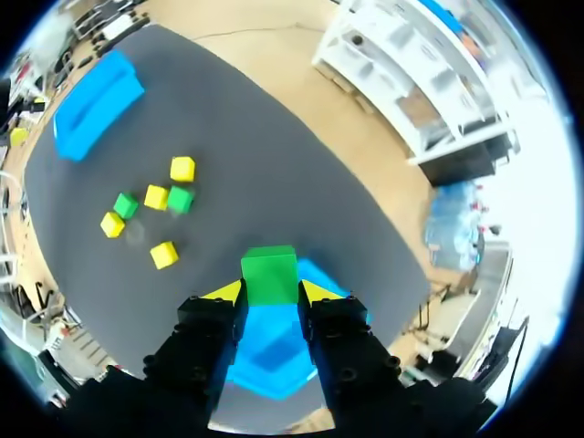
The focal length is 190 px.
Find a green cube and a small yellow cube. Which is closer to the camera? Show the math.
Green cube: pixel (268, 266), depth ≈ 13.5 cm
Small yellow cube: pixel (157, 195), depth ≈ 24.8 cm
Compare the depths: 13.5 < 24.8
Answer: green cube
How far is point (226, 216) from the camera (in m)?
0.29
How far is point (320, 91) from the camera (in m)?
1.17
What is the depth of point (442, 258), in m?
1.06
